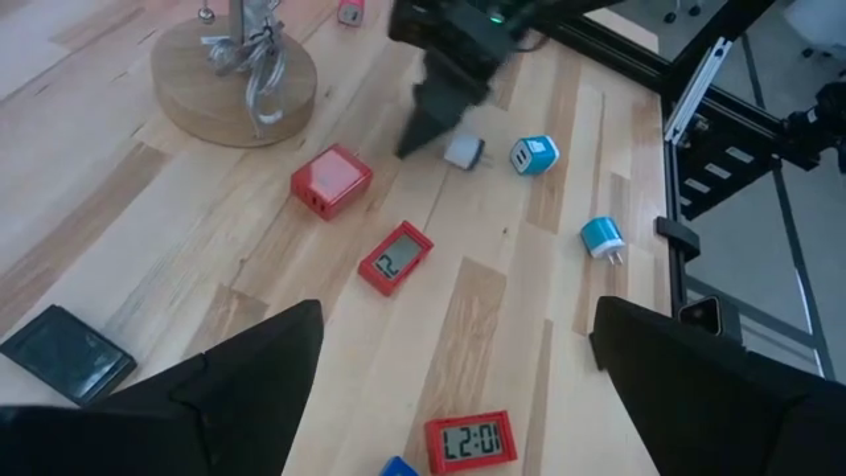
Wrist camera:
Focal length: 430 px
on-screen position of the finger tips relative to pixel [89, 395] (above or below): above
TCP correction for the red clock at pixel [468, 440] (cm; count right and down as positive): [2.0, 18.5]
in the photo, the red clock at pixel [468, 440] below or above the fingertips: below
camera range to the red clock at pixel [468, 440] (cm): 30.9
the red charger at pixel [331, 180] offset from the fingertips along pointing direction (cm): 26.9
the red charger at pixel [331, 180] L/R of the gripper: left
